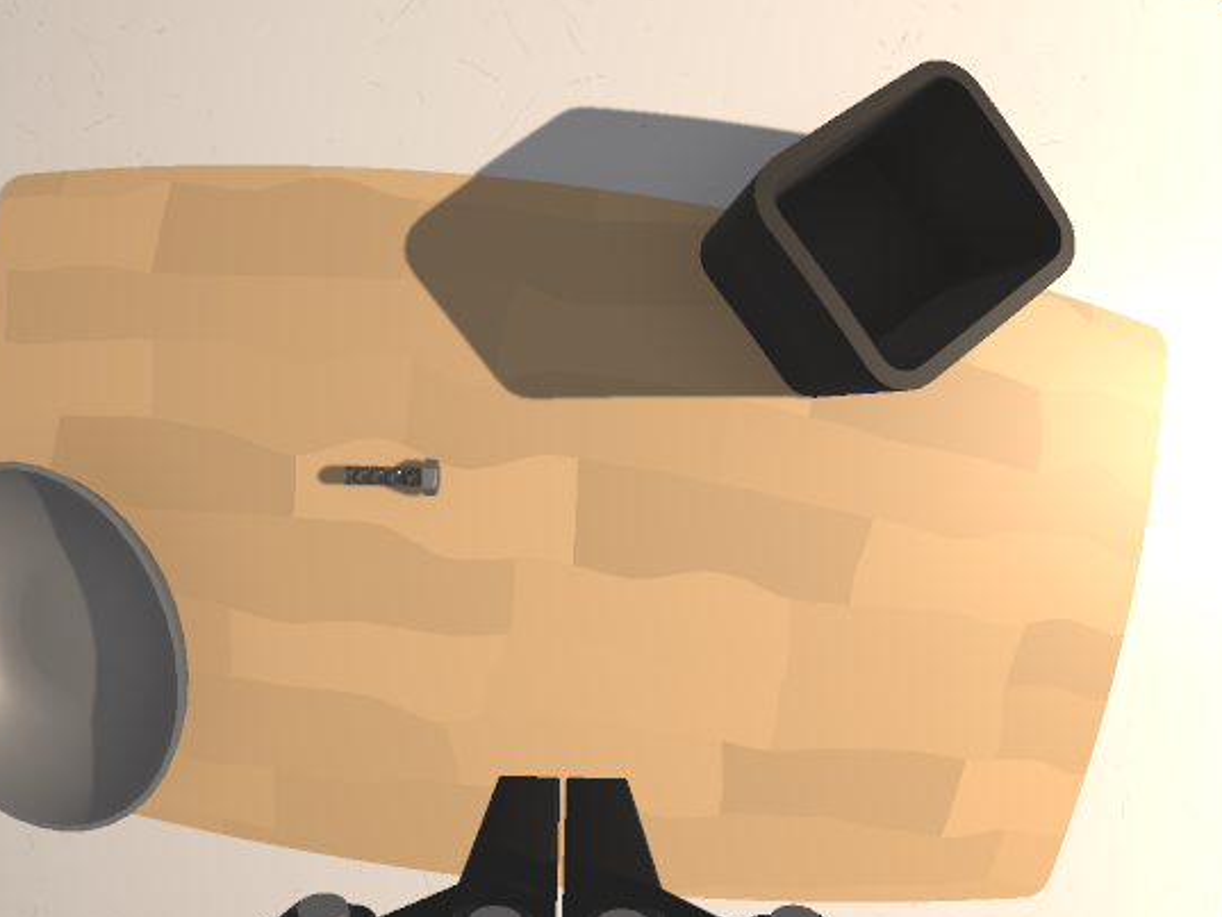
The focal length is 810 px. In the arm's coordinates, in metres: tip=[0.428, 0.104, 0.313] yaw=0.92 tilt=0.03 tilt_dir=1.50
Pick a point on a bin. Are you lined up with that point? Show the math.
Bin: at (890, 240)
Spot straight below the gripper: (552, 554)
Gap right in the picture: about 0.139 m
Gap up in the picture: about 0.136 m
Picture right, in the arm's axes = (cos(yaw), sin(yaw)) = (cos(0.92), sin(0.92)) = (0.606, 0.796)
Picture up, in the arm's axes = (-sin(yaw), cos(yaw)) = (-0.796, 0.606)
Move = gap right * picture right + gap up * picture up = 0.139 * (0.606, 0.796) + 0.136 * (-0.796, 0.606) = (-0.024, 0.193) m
Target = tip + move = (0.428, 0.104) + (-0.024, 0.193) = (0.404, 0.297) m
Distance to move = sqrt((-0.024)^2 + 0.193^2) = 0.194 m
Lined up (within 0.02 m)? 0.194 >= 0.02, so no
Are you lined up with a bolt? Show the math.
Bolt: at (397, 476)
Spot straight below the gripper: (552, 554)
Gap right in the picture: about -0.061 m
Gap up in the picture: about 0.032 m
Picture right, in the arm's axes = (cos(yaw), sin(yaw)) = (cos(0.92), sin(0.92)) = (0.606, 0.796)
Picture up, in the arm's axes = (-sin(yaw), cos(yaw)) = (-0.796, 0.606)
Move = gap right * picture right + gap up * picture up = -0.061 * (0.606, 0.796) + 0.032 * (-0.796, 0.606) = (-0.062, -0.029) m
Target = tip + move = (0.428, 0.104) + (-0.062, -0.029) = (0.366, 0.075) m
Distance to move = sqrt((-0.062)^2 + (-0.029)^2) = 0.068 m
Lined up (within 0.02 m)? 0.068 >= 0.02, so no
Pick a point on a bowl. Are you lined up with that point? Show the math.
Bowl: at (39, 647)
Spot straight below the gripper: (552, 554)
Gap right in the picture: about -0.239 m
Gap up in the picture: about -0.048 m
Picture right, in the arm's axes = (cos(yaw), sin(yaw)) = (cos(0.92), sin(0.92)) = (0.606, 0.796)
Picture up, in the arm's axes = (-sin(yaw), cos(yaw)) = (-0.796, 0.606)
Move = gap right * picture right + gap up * picture up = -0.239 * (0.606, 0.796) + (-0.048) * (-0.796, 0.606) = (-0.107, -0.219) m
Target = tip + move = (0.428, 0.104) + (-0.107, -0.219) = (0.321, -0.115) m
Distance to move = sqrt((-0.107)^2 + (-0.219)^2) = 0.244 m
Lined up (within 0.02 m)? 0.244 >= 0.02, so no
